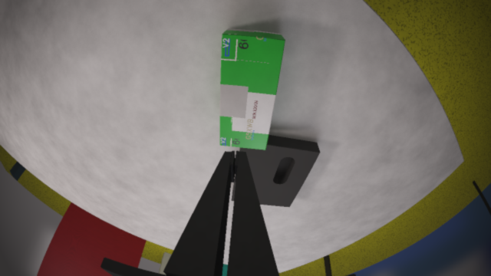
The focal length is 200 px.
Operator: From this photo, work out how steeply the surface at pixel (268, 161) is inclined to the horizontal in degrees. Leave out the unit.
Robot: 0
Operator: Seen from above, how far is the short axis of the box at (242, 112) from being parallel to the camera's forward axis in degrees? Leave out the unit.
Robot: 85
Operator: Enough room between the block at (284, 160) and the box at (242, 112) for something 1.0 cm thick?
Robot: nope
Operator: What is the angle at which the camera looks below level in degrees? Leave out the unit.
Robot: 52
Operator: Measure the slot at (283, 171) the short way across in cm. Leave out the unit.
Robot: 2.2
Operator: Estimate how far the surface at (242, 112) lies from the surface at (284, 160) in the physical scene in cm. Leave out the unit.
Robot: 12.3
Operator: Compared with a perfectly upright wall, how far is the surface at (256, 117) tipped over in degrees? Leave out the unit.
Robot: 90
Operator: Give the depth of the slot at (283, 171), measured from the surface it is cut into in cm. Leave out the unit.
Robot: 1.7
